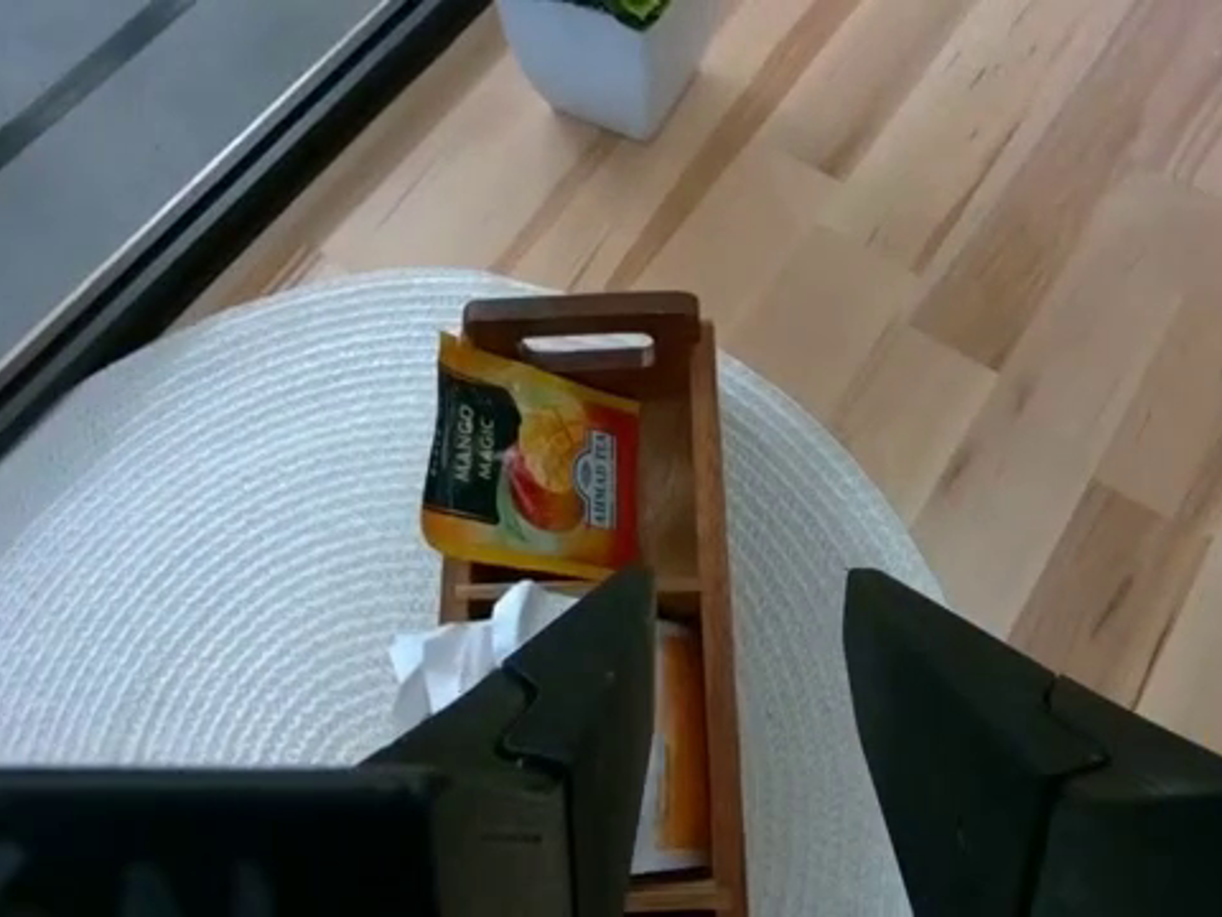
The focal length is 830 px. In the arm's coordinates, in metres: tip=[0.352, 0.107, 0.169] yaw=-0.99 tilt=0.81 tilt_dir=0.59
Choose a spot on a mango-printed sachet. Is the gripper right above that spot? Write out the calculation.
Mango-printed sachet: at (530, 472)
Spot straight below the gripper: (735, 738)
Error right in the picture ≈ -0.059 m
Error up in the picture ≈ 0.076 m
Picture right, in the arm's axes = (cos(yaw), sin(yaw)) = (cos(-0.99), sin(-0.99)) = (0.549, -0.836)
Picture up, in the arm's axes = (-sin(yaw), cos(yaw)) = (0.836, 0.549)
Move = error right × picture right + error up × picture up = -0.059 × (0.549, -0.836) + 0.076 × (0.836, 0.549) = (0.031, 0.091) m
New position = tip + move = (0.352, 0.107) + (0.031, 0.091) = (0.383, 0.198) m
Length of the move = √(0.031² + 0.091²) = 0.096 m
Lined up (within 0.02 m)? 0.096 ≥ 0.02, so no
